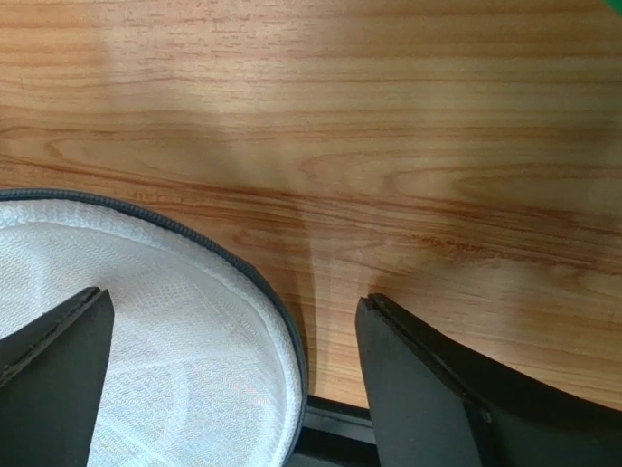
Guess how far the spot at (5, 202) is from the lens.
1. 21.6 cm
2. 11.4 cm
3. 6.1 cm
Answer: 2.
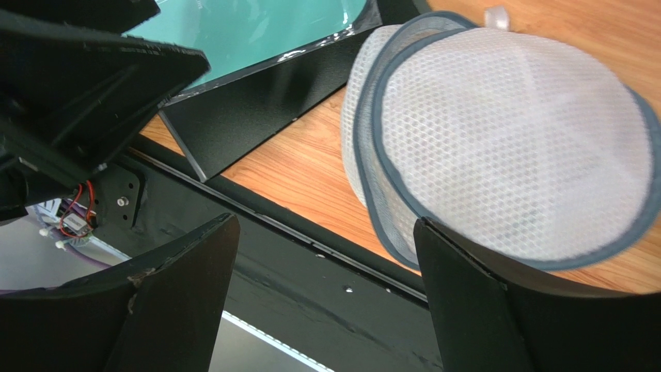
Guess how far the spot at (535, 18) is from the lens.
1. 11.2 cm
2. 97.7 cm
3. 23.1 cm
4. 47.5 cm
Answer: 3.
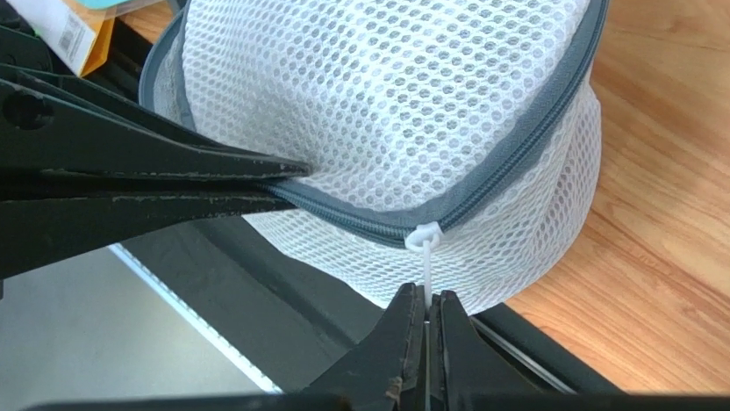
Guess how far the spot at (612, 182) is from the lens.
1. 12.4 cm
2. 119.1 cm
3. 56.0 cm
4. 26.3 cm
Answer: 4.
